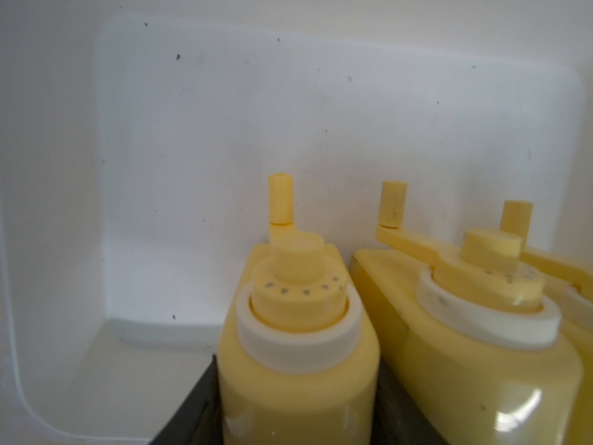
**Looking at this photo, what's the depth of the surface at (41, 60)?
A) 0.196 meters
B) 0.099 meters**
B

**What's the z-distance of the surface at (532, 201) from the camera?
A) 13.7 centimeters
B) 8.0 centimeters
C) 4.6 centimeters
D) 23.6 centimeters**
A

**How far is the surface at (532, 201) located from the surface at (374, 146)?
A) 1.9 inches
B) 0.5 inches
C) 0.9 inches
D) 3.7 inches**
D

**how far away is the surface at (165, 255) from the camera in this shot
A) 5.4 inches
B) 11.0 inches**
A

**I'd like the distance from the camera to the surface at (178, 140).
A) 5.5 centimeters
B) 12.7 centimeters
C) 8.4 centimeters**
B

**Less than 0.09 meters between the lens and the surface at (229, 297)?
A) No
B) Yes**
A

